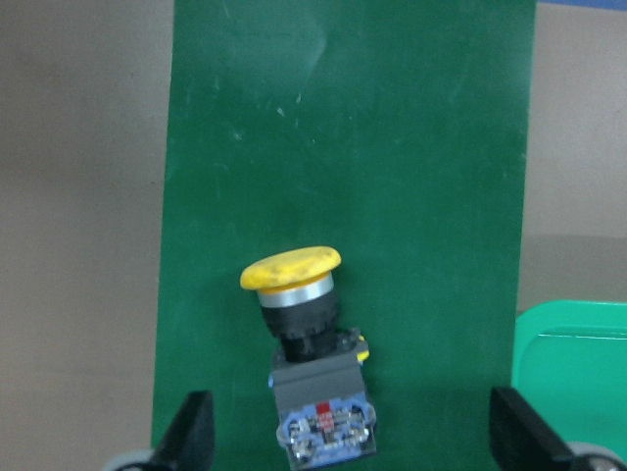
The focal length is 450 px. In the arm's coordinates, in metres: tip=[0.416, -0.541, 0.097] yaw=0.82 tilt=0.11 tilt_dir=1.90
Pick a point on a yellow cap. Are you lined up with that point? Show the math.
Yellow cap: pixel (292, 269)
Going straight down, the gripper lands at: (349, 401)
Offset right in the picture ≈ -0.020 m
Offset up in the picture ≈ 0.047 m
Picture right, in the arm's axes = (cos(yaw), sin(yaw)) = (cos(0.82), sin(0.82)) = (0.682, 0.731)
Picture up, in the arm's axes = (-sin(yaw), cos(yaw)) = (-0.731, 0.682)
Move = offset right * picture right + offset up * picture up = -0.020 * (0.682, 0.731) + 0.047 * (-0.731, 0.682) = (-0.048, 0.017) m
New position = tip + move = (0.416, -0.541) + (-0.048, 0.017) = (0.368, -0.524) m
Length of the move = sqrt((-0.048)^2 + 0.017^2) = 0.051 m
Lined up (within 0.02 m)? 0.051 >= 0.02, so no
